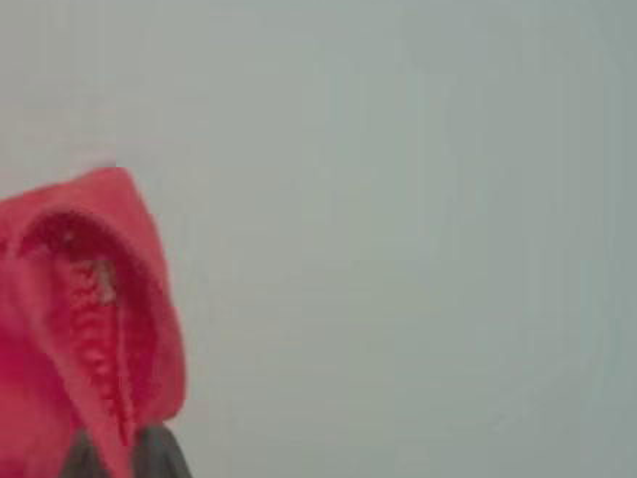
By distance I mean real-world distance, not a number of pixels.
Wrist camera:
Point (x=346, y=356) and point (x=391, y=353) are 1.2 cm apart.
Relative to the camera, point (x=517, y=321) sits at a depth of 20.6 cm.
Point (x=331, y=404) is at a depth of 21.7 cm.
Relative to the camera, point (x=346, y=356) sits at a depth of 20.9 cm.
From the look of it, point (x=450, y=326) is 20.6 cm from the camera.
